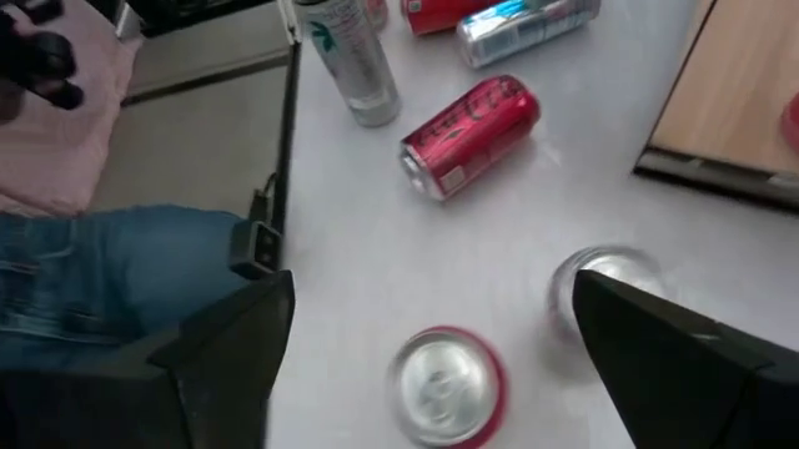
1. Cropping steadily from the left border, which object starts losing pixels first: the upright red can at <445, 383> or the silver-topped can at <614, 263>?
the upright red can
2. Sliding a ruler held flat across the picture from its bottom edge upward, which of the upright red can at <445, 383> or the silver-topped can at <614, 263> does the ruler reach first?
the upright red can
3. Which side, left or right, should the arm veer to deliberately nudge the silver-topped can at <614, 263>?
right
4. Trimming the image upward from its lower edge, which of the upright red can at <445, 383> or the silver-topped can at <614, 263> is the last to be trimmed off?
the silver-topped can
